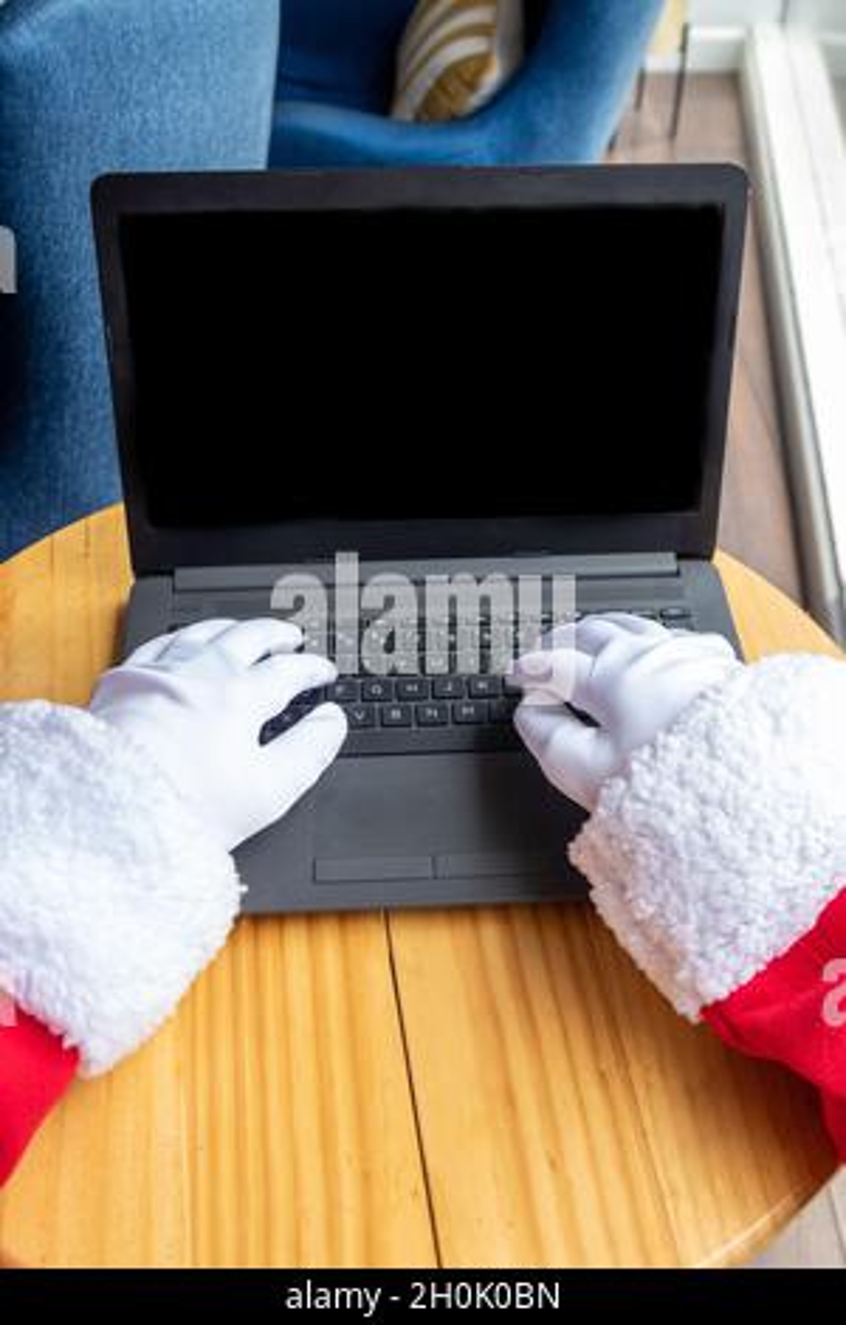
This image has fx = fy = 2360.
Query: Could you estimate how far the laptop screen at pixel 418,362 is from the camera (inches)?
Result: 50.7 in or so.
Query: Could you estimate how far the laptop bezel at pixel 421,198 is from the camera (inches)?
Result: 48.8 in or so.
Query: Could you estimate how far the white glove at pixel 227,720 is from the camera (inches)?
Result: 48.0 in or so.
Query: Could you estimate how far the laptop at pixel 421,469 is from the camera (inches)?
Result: 51.8 in or so.
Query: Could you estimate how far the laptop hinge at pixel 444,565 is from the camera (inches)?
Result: 52.9 in or so.
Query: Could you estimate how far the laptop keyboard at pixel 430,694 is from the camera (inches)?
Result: 51.1 in or so.
